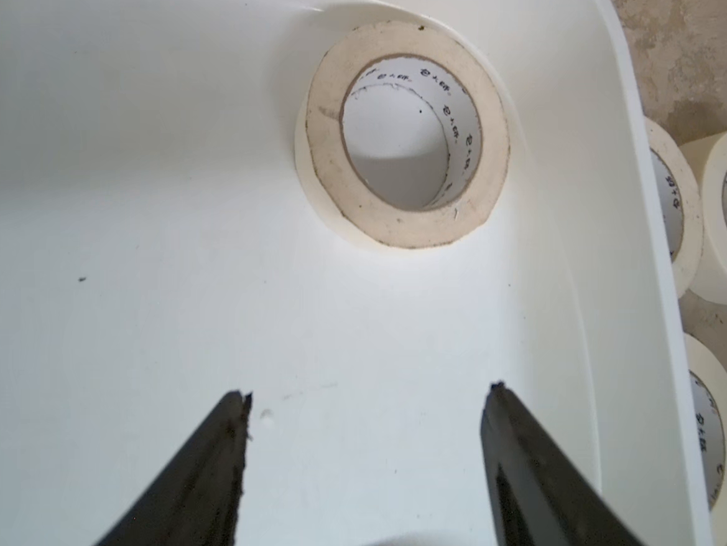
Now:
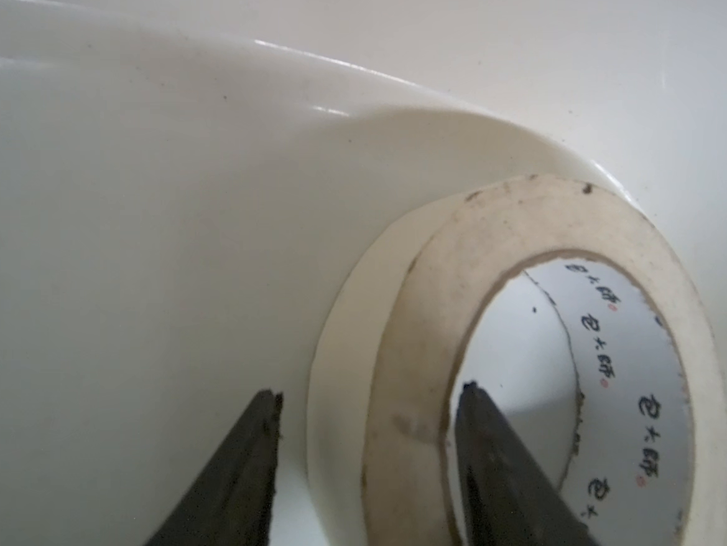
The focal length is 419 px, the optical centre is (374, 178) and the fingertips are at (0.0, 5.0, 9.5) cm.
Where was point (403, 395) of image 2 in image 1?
[322, 100]
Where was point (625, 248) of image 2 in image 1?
[444, 55]
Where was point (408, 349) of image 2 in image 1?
[324, 84]
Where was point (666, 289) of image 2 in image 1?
[470, 77]
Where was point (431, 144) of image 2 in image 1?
[355, 21]
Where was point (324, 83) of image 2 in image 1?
out of view
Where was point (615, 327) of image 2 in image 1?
[453, 105]
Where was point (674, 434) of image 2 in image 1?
[476, 147]
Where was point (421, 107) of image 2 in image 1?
[352, 2]
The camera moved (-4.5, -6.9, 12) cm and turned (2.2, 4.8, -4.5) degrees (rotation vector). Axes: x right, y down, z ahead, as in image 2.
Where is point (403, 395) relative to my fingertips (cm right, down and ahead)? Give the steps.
Match in image 1: (322, 100)
Lens distortion: small, but non-square pixels can throw off triangulation
Estimated depth: about 8.2 cm
Right of the camera: about 0.6 cm
Down from the camera: about 4.0 cm
Offset = (right, down, depth) - fingertips = (0.6, 4.0, 8.2) - (0.0, 5.0, 9.5) = (0.6, -1.0, -1.3) cm
Would the fingertips close on that exact spot? maybe
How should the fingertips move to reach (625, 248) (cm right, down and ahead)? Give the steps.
Match in image 1: (444, 55)
Lens distortion: small
Corrected for the turn = (444, 55) rotated by (-2.2, -4.8, 4.5) degrees = (416, 78)
Parallax in x = 416 - 625 = -209 px
Pixels from centre = 416 - 374 = 42 px
Depth = (focal length * move right - pixels from centre * move ahead) / parallax = (419 * (-4.5) - 42 * 12) / (-209) = (-1885.5 - 504) / (-209) = -2389.5 / (-209) = 11.4 cm
Right of the camera = (x - centre x) * depth / focal length = (625 - 374) * 11.4 / 419 = 6.8 cm
Down from the camera = (y - centre y) * depth / focal length = (248 - 178) * 11.4 / 419 = 1.9 cm
Offset = (right, down, depth) - fingertips = (6.8, 1.9, 11.4) - (0.0, 5.0, 9.5) = (6.8, -3.1, 1.9) cm
Would the fingertips close on that exact spot? no
